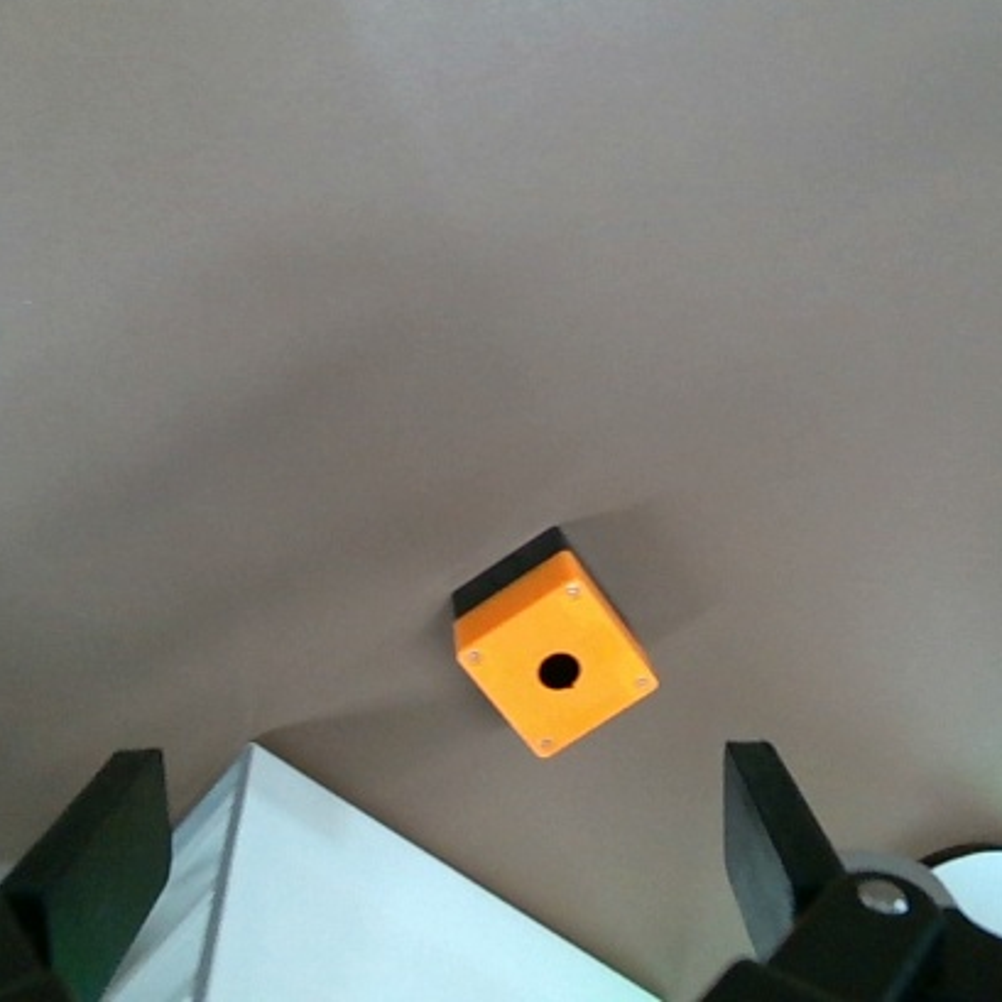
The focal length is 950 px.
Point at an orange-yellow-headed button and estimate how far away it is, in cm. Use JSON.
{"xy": [542, 640], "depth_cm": 46.3}
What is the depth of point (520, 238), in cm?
46.2
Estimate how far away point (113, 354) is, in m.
0.460
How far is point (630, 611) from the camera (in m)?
0.533
